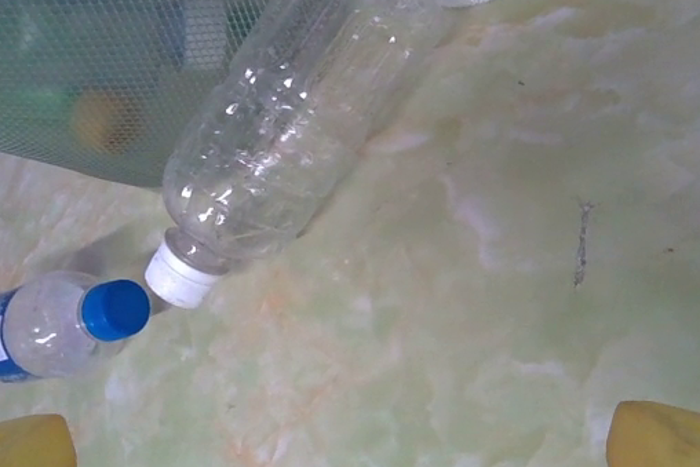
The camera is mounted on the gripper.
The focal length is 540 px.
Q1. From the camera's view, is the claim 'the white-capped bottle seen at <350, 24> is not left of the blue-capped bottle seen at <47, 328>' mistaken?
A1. no

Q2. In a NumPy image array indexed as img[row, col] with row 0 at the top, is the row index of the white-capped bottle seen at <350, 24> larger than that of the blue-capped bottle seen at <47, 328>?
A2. no

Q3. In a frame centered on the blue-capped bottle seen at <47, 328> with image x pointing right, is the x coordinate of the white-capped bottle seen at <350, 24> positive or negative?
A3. positive

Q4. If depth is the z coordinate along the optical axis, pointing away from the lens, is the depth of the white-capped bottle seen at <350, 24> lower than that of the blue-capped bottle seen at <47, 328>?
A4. yes

